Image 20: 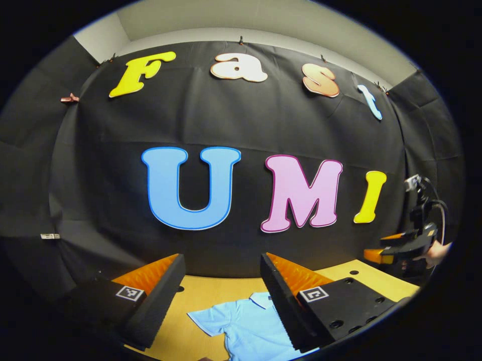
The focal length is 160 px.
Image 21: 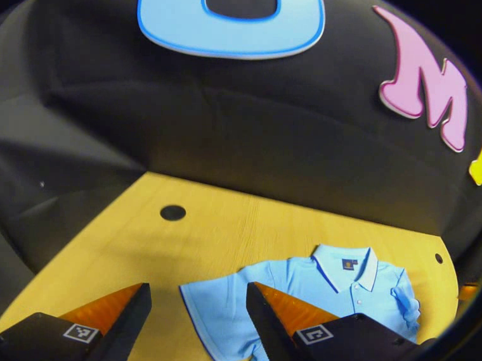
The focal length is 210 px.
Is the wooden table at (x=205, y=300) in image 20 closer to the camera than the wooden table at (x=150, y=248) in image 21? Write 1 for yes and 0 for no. 0
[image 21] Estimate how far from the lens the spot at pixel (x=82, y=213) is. 38.1 centimeters
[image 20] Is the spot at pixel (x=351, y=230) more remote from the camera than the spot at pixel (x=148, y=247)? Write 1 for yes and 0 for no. 1
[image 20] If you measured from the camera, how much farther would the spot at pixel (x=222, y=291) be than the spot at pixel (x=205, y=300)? 7.4 centimeters
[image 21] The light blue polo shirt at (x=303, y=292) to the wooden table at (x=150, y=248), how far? 27.7 centimeters
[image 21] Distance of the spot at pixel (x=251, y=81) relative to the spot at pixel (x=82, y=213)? 48.6 centimeters
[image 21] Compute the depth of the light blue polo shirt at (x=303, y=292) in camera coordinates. 28.0 centimeters
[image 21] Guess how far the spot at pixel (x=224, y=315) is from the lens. 22.4 centimeters
